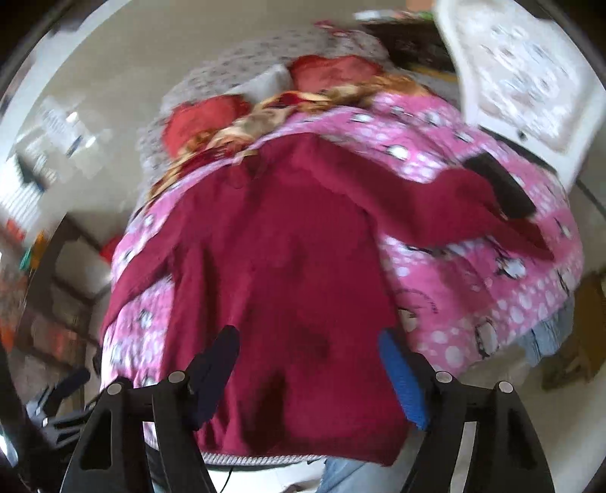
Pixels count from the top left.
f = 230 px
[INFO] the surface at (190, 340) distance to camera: 11.4 inches
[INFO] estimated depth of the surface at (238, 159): 16.8 inches
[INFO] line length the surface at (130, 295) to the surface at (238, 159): 14.4 inches
